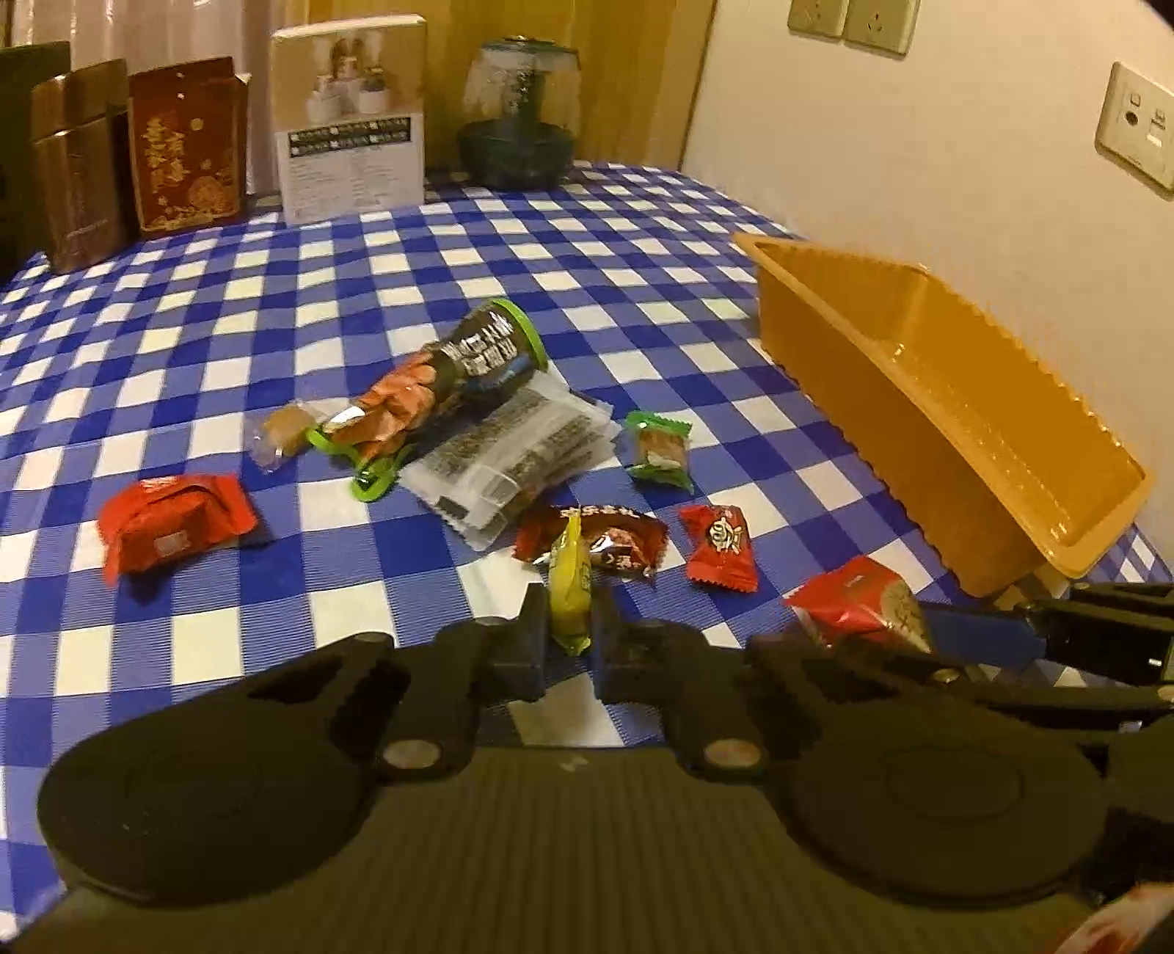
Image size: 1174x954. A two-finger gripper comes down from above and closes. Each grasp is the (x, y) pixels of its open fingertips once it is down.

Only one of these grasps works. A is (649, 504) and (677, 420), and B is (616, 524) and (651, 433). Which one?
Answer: A

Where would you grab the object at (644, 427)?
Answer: [[630, 509], [643, 409]]

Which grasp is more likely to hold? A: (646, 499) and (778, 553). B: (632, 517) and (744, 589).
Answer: A

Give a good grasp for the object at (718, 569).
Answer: [[710, 484], [727, 644]]

